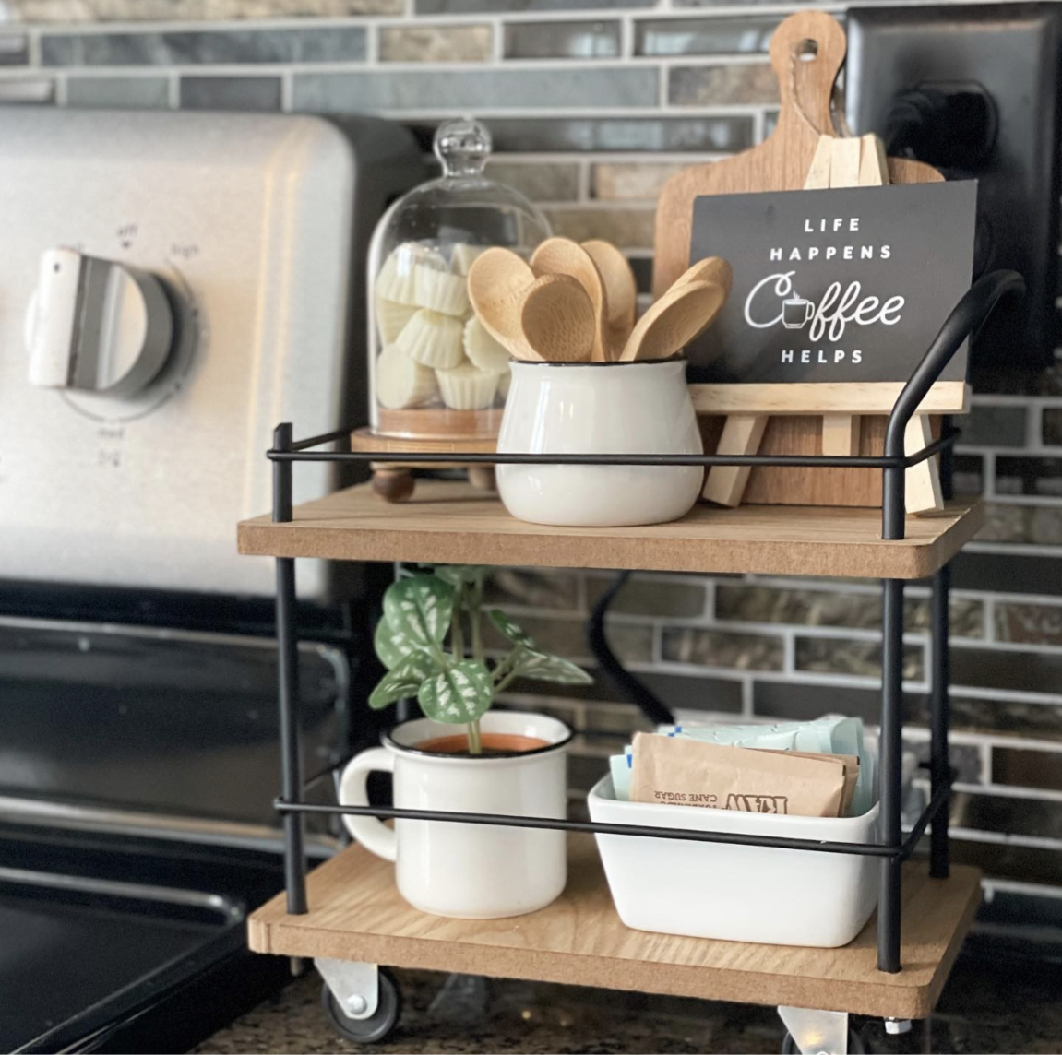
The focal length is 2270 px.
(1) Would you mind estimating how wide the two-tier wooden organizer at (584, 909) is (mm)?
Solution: 226 mm
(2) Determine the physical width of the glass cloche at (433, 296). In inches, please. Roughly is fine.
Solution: 2 in
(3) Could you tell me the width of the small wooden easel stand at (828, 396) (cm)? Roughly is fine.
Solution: 11 cm
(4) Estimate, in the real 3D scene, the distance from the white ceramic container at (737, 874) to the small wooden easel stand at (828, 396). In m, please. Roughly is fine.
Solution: 0.17 m
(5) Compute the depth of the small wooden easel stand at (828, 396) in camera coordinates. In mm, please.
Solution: 802 mm
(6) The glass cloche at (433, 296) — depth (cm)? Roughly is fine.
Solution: 83 cm
